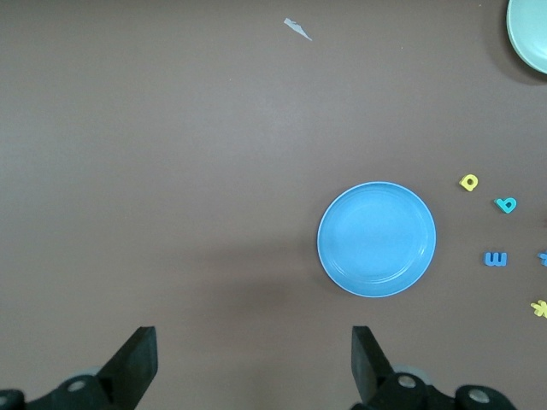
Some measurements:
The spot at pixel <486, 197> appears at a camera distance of 56 cm.
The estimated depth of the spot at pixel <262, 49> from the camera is 54 cm.
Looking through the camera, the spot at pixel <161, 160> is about 56 cm away.
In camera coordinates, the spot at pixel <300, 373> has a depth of 60 cm.
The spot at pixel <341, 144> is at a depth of 55 cm.
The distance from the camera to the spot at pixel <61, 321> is 59 cm.
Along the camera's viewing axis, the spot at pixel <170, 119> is 55 cm out.
